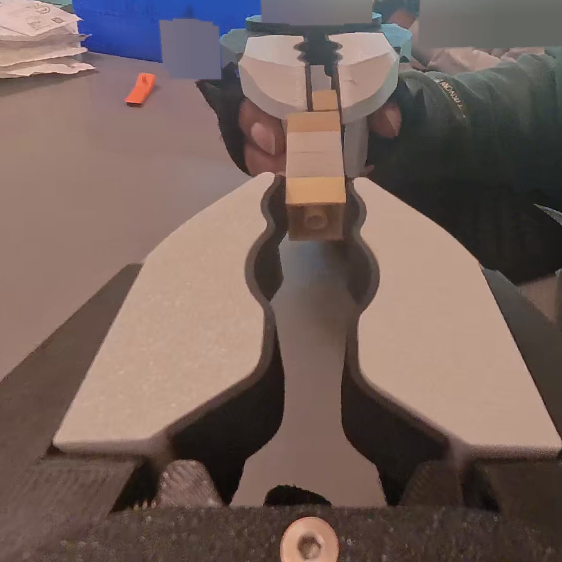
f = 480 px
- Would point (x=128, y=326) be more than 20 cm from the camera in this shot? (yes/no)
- no
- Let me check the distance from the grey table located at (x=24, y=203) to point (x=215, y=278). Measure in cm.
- ~28.6 cm
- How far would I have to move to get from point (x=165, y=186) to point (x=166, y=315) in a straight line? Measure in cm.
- ~29.7 cm
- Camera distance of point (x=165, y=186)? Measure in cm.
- ~36.3 cm
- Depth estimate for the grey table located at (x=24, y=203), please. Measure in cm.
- ~32.6 cm
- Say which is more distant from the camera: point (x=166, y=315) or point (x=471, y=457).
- point (x=166, y=315)
